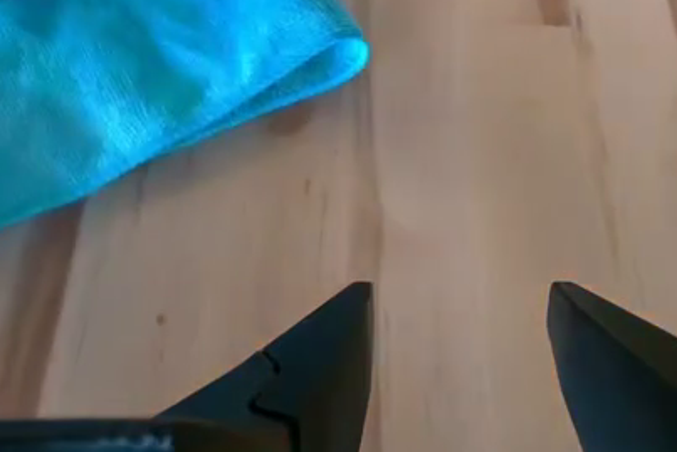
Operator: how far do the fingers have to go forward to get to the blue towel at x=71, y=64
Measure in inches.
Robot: 3.7
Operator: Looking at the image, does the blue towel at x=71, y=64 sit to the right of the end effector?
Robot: No.
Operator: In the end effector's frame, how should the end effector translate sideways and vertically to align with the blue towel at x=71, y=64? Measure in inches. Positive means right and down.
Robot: -5.1, -1.6
